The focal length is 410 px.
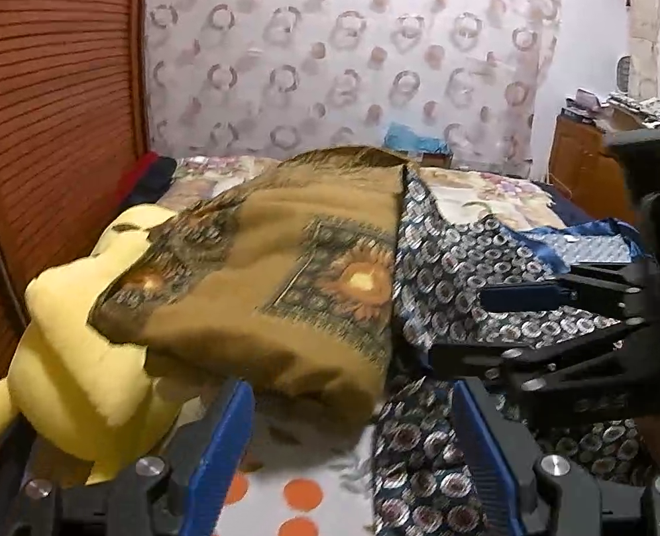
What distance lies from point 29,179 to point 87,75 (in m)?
0.334

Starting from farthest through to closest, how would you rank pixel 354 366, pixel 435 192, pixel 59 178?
pixel 435 192, pixel 59 178, pixel 354 366

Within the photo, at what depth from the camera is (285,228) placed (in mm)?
274

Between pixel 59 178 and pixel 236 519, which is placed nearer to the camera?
pixel 236 519

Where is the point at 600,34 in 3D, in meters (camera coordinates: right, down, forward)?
(1.576, -1.416, 1.726)

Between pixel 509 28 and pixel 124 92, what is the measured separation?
6.198ft

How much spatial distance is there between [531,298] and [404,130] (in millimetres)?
2072

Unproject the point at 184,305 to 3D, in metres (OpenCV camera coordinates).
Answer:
(-0.083, 0.021, 0.222)

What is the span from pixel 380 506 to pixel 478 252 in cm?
25.0

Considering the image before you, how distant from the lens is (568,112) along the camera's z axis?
195.1cm

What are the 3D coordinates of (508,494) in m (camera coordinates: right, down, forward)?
(0.034, 0.044, 0.064)

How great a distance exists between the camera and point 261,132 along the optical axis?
2064 millimetres

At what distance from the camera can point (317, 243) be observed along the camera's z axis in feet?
0.857

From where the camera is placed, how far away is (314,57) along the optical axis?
187.4 cm

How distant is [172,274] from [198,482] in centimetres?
20.5

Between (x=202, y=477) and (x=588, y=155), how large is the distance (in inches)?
90.99

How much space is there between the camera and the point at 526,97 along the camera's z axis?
1941 mm

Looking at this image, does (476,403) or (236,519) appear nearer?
(476,403)

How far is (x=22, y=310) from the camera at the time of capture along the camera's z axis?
60.9cm

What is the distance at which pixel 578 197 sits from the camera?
1.919 metres

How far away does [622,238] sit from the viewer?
42.5cm

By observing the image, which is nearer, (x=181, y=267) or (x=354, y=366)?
(x=354, y=366)

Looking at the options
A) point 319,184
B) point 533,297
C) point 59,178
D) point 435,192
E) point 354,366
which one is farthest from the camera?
point 435,192
